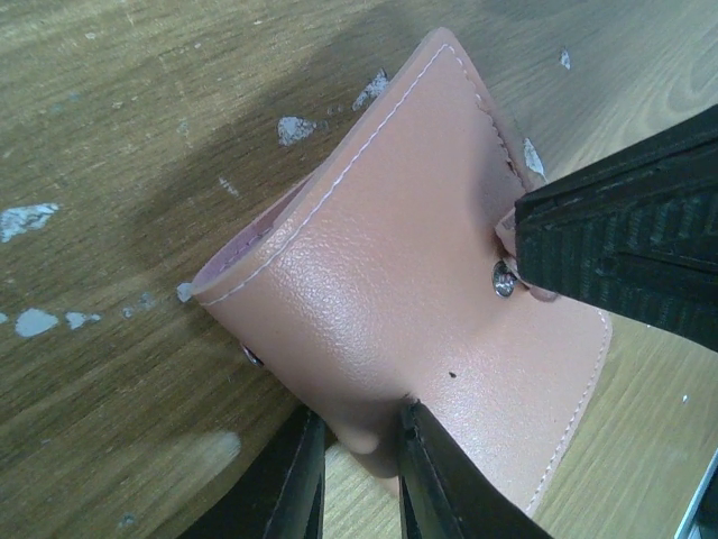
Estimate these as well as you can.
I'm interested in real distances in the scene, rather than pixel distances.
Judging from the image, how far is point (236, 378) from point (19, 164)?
About 5.1 cm.
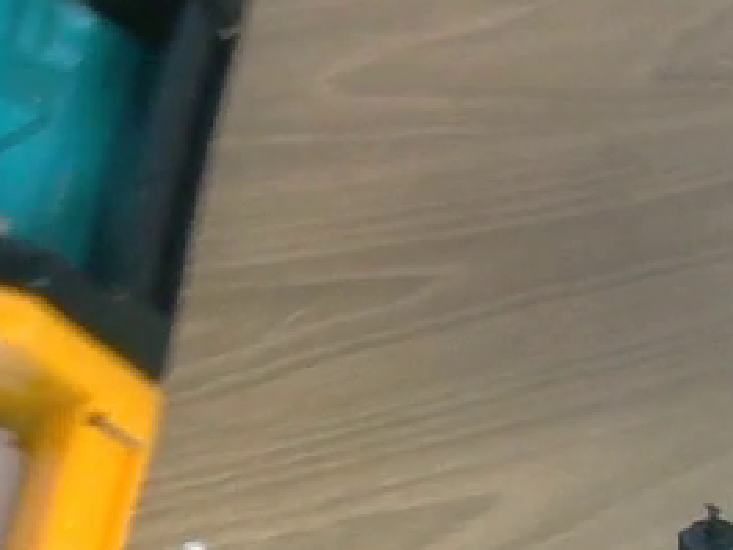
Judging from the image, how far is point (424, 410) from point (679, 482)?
About 9.6 cm.
